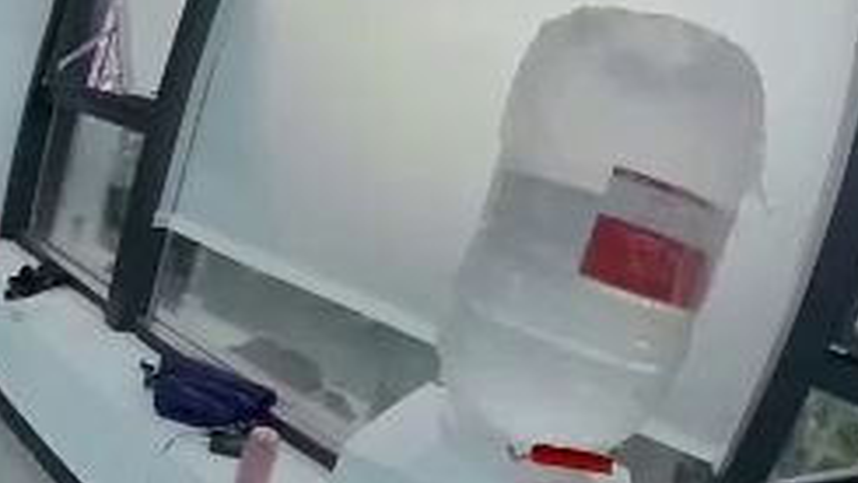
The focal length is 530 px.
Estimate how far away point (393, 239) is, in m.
1.258
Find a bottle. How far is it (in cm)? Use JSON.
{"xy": [611, 243], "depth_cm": 43.0}
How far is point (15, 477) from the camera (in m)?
1.282
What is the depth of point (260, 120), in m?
1.447
